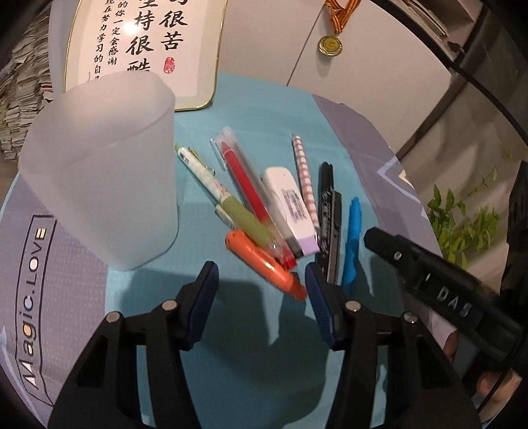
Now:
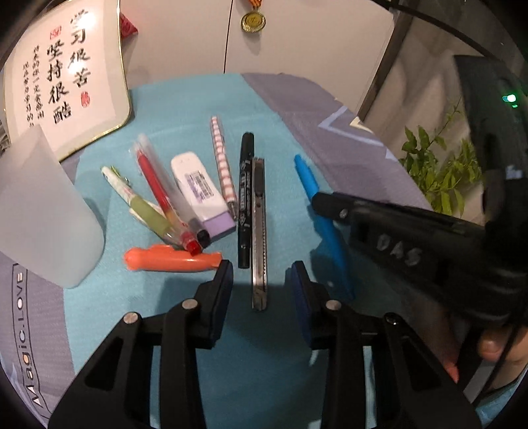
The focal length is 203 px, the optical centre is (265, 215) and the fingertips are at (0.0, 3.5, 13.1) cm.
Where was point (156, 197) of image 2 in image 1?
[251, 202]
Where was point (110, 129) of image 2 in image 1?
[187, 107]
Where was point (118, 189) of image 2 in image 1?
[206, 180]
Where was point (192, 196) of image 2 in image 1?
[287, 213]
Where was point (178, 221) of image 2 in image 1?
[279, 236]
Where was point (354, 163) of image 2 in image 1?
[399, 214]
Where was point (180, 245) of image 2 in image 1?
[278, 257]
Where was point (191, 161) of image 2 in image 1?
[286, 178]
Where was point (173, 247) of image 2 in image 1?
[268, 256]
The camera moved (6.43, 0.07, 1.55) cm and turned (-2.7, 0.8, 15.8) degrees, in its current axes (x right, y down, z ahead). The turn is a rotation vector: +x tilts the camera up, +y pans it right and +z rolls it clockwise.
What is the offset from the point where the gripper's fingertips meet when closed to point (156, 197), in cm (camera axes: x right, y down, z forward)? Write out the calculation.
In image 1: (251, 202)
Lens distortion: too large to triangulate
Depth by eye ≈ 13.3 cm
Right of the camera ≈ -8.0 cm
Down from the camera ≈ -1.3 cm
From the fingertips = (right, down, depth) − fingertips = (-8.0, -1.3, 13.3) − (0.0, 3.5, 13.1) = (-8.0, -4.8, 0.2) cm
Would closing now pinch that exact spot? no
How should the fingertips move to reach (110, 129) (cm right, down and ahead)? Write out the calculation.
In image 1: (187, 107)
Lens distortion: too large to triangulate
Depth by eye ≈ 17.8 cm
Right of the camera ≈ -19.1 cm
Down from the camera ≈ -10.6 cm
From the fingertips = (right, down, depth) − fingertips = (-19.1, -10.6, 17.8) − (0.0, 3.5, 13.1) = (-19.1, -14.1, 4.7) cm
Would closing now pinch that exact spot? no
